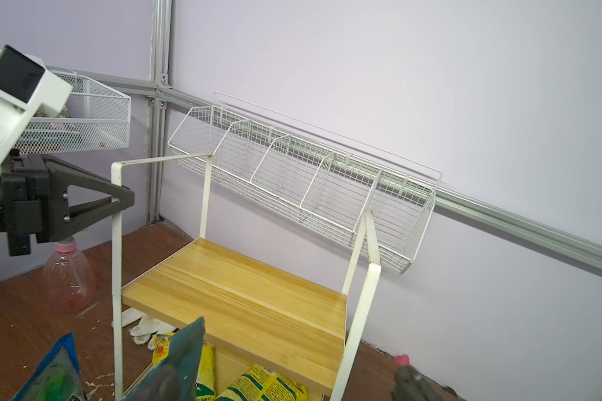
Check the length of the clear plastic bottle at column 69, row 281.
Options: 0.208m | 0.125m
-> 0.125m
